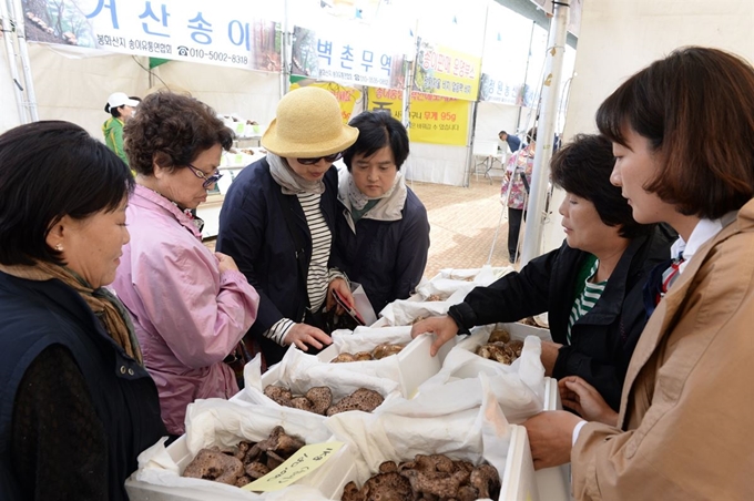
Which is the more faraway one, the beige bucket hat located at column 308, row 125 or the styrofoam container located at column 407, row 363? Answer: beige bucket hat
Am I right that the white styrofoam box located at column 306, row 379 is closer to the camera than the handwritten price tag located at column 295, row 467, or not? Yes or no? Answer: No.
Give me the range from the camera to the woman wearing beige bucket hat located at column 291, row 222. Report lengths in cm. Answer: 197.7
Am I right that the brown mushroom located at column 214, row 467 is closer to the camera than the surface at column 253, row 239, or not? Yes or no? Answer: Yes.
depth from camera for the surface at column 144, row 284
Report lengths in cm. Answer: 144.1
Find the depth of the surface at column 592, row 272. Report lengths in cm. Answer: 168.5
